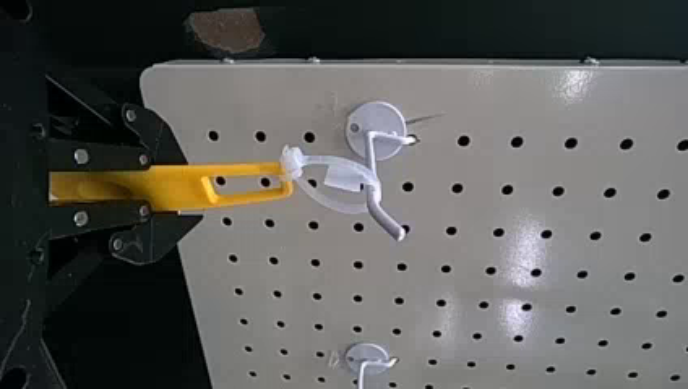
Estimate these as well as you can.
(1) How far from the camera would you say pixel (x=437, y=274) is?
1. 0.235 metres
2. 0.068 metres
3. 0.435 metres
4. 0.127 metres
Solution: 1.
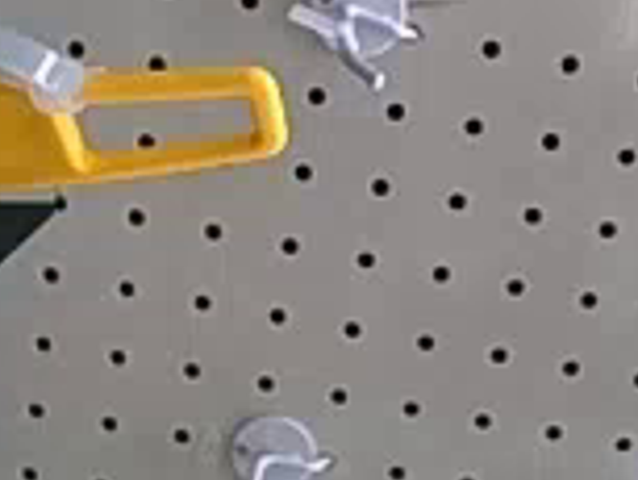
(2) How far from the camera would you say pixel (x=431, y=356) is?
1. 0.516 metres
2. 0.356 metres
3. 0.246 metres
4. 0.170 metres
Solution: 2.
